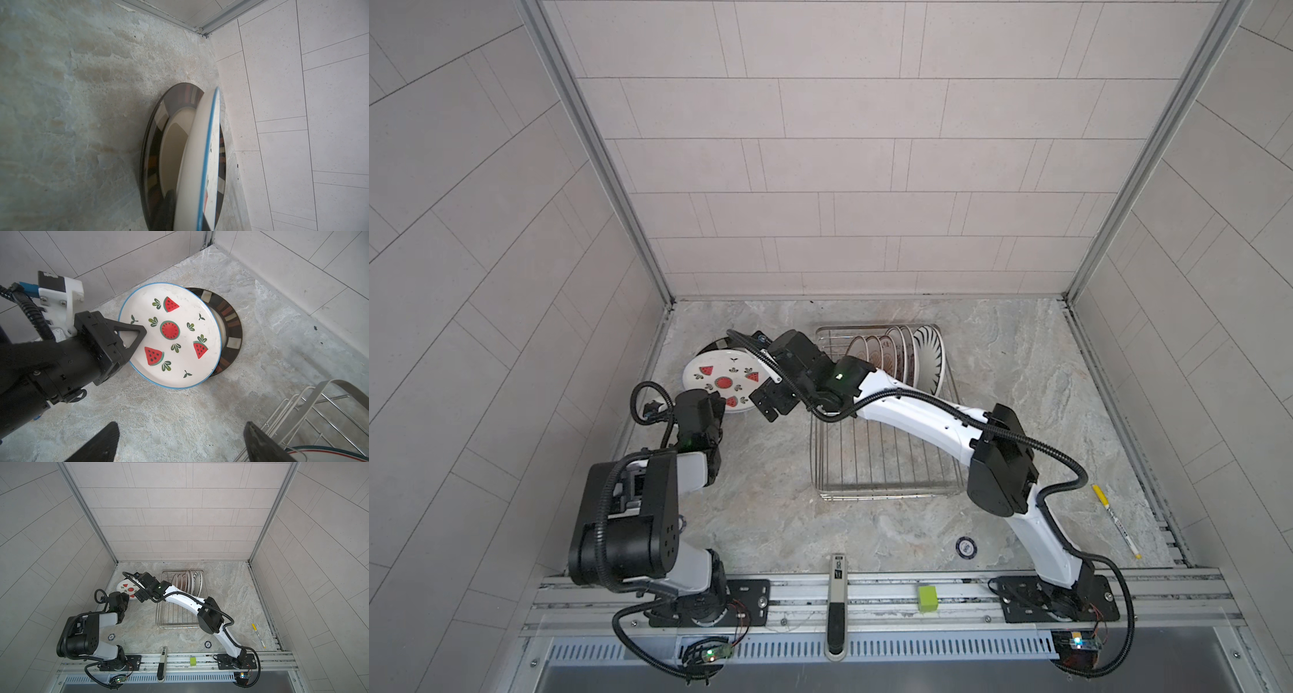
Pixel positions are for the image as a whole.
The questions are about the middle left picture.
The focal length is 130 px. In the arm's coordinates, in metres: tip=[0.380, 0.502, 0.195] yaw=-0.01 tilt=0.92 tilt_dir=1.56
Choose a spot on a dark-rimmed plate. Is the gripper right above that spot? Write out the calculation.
Dark-rimmed plate: at (231, 327)
Spot straight below the gripper: (178, 424)
Gap right in the image ≈ 0.120 m
Gap up in the image ≈ 0.186 m
Image right, in the arm's axes = (cos(yaw), sin(yaw)) = (cos(-0.01), sin(-0.01)) = (1.000, -0.010)
Image up, in the arm's axes = (-sin(yaw), cos(yaw)) = (0.010, 1.000)
Move = gap right × image right + gap up × image up = 0.120 × (1.000, -0.010) + 0.186 × (0.010, 1.000) = (0.122, 0.185) m
Target = tip + move = (0.380, 0.502) + (0.122, 0.185) = (0.502, 0.687) m
Length of the move = √(0.122² + 0.185²) = 0.222 m
Lined up (within 0.02 m)? 0.222 ≥ 0.02, so no
